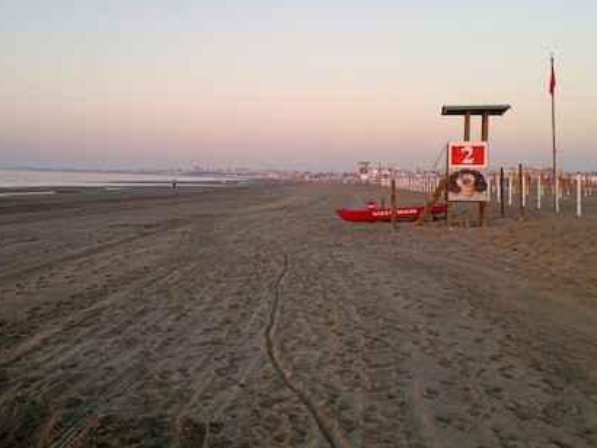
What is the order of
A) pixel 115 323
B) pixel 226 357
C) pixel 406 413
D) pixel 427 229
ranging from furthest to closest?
pixel 427 229, pixel 115 323, pixel 226 357, pixel 406 413

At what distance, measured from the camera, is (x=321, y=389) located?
497 cm

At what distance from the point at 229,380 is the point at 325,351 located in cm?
128

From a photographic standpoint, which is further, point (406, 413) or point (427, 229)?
point (427, 229)

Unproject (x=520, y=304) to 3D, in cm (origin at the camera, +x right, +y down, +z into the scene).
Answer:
(322, 117, 859)

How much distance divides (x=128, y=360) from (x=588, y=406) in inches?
161

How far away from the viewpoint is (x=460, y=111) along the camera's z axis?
18.1 metres

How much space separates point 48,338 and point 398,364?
3764 mm

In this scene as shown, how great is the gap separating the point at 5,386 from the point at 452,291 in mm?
6829

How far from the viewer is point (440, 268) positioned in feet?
38.1

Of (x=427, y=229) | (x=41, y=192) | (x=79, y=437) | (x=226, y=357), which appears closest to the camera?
(x=79, y=437)

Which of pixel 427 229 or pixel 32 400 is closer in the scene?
pixel 32 400

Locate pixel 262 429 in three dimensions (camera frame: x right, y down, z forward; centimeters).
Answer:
(-27, 148, 413)

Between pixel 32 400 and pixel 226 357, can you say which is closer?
pixel 32 400

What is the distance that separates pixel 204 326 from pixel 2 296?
3.47 metres

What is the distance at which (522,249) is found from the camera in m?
13.7

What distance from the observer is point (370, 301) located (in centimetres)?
842

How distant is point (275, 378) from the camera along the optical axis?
5.16 meters

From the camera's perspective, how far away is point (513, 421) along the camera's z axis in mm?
4526

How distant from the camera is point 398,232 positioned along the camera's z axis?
59.5ft

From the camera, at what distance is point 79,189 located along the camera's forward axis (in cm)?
5350

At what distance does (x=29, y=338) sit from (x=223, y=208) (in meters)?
23.3

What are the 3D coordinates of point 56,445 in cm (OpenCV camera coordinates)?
(-163, 148, 372)
